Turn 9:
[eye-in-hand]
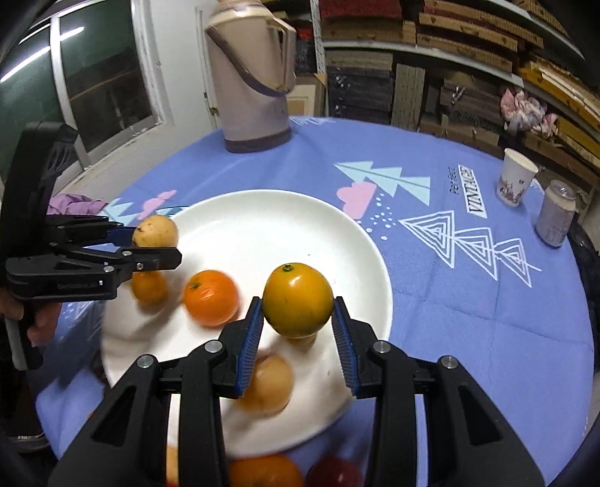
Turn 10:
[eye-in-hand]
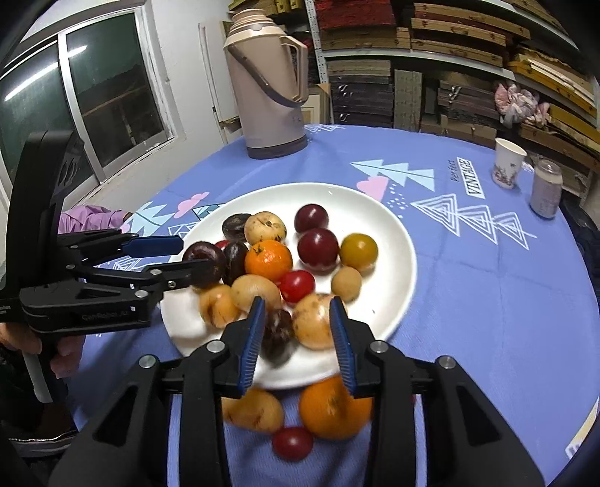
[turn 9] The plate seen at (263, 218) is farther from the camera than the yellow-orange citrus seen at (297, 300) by fifteen centimetres.
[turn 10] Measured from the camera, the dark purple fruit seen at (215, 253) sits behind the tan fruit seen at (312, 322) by four centimetres.
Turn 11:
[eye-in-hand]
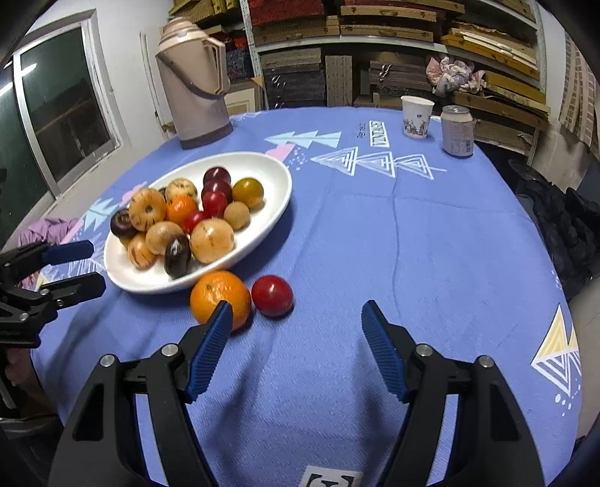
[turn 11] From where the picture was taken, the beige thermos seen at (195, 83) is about forty-one centimetres away.
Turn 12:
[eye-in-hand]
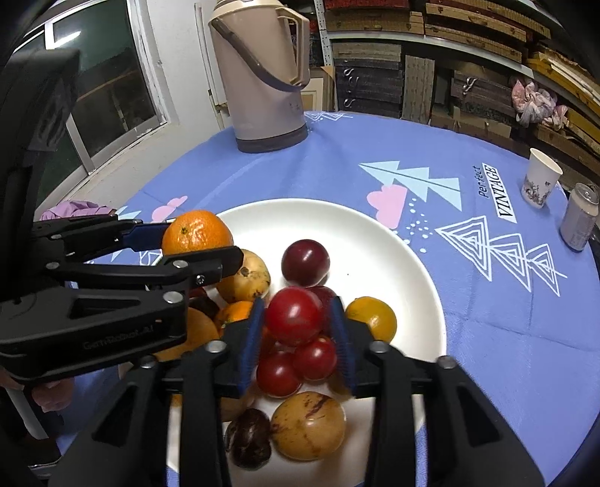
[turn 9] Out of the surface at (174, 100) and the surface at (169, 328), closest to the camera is the surface at (169, 328).
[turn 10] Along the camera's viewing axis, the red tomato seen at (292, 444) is eleven centimetres out.
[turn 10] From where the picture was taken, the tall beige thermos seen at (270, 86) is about thirty-eight centimetres away.
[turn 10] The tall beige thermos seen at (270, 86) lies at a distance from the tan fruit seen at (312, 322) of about forty-four centimetres.
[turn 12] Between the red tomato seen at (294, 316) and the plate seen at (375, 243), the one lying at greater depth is the plate.
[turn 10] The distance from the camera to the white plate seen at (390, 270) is twenty centimetres.
